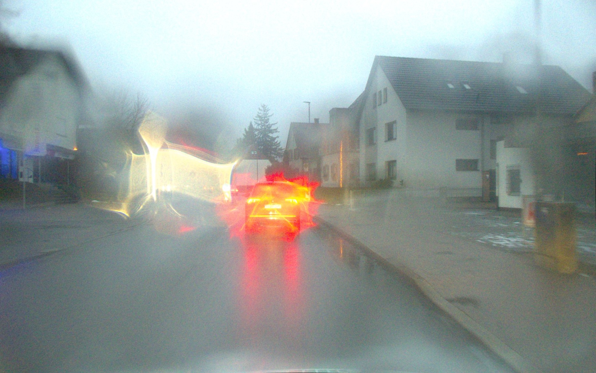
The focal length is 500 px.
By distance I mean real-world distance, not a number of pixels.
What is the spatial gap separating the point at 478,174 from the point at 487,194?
150 cm

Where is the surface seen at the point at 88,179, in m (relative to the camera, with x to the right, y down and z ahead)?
(-17.20, -0.31, 40.23)

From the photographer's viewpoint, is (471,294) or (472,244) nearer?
(471,294)

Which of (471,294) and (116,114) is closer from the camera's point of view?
(471,294)

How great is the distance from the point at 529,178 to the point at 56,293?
75.9 feet

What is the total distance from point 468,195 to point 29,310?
33656 mm

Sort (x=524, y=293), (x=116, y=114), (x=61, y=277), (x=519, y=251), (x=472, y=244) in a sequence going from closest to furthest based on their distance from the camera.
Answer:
(x=524, y=293), (x=61, y=277), (x=519, y=251), (x=472, y=244), (x=116, y=114)

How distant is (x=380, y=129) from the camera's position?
40296mm

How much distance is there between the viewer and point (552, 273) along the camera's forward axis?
26.1 feet

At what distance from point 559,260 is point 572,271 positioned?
243 mm

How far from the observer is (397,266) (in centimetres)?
919

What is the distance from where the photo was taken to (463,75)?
130ft

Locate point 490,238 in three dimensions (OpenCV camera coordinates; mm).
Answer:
(4889, 1369, 13051)

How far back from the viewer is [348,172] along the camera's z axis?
52.0 meters

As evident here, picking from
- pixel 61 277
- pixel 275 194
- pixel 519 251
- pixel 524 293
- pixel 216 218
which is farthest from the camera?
pixel 216 218

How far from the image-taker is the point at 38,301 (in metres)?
6.88

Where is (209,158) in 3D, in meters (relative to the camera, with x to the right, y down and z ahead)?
(-7.16, -1.79, 38.61)

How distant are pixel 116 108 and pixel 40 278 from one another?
45303 mm

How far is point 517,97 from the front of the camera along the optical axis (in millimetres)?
37865

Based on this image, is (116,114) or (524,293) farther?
(116,114)

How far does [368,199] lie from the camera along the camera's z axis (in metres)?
35.0

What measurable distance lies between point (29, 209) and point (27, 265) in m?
19.9

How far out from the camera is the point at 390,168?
129 feet
